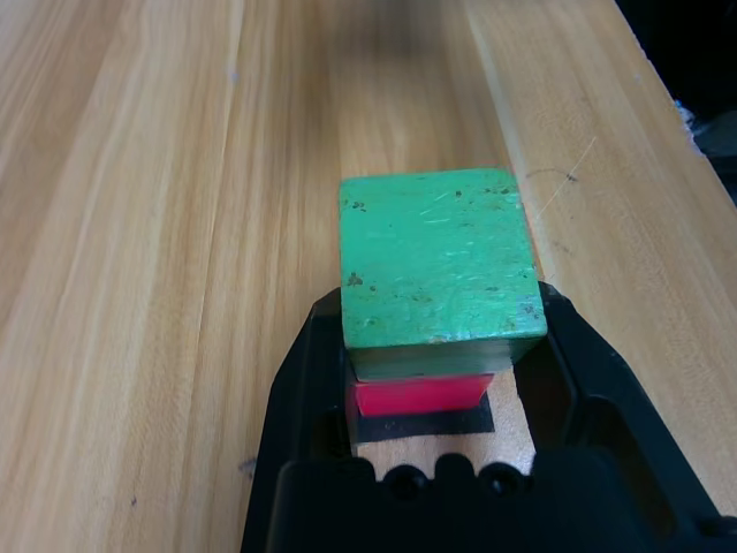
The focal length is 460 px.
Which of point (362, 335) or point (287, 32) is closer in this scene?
point (362, 335)

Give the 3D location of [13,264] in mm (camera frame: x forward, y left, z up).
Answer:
(194, 154, 6)

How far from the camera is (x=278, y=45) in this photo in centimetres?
26.2

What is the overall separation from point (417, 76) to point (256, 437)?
19.7cm

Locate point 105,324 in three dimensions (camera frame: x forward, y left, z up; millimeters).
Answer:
(179, 105, -19)

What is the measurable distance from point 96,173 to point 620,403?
0.236 metres

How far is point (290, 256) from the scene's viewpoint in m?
0.192

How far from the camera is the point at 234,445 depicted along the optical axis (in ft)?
0.508

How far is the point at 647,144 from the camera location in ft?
0.708

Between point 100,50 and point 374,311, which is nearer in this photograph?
point 374,311

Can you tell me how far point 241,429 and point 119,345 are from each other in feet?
0.200

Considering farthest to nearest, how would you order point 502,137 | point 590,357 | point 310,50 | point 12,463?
point 310,50
point 502,137
point 12,463
point 590,357

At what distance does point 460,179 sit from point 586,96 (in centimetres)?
17.9

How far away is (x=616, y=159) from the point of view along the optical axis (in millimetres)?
212

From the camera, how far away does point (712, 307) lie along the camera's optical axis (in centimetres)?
17.4

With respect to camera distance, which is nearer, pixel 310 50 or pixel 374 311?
pixel 374 311

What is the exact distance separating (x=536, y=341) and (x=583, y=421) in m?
0.017

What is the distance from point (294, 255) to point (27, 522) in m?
0.127

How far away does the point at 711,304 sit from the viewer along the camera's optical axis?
0.174 meters

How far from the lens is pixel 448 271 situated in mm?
90

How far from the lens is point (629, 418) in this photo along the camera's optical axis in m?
0.073

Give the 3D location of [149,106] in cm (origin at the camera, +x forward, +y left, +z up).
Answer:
(24.0, 11.8, 9.1)

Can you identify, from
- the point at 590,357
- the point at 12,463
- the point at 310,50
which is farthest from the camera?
the point at 310,50
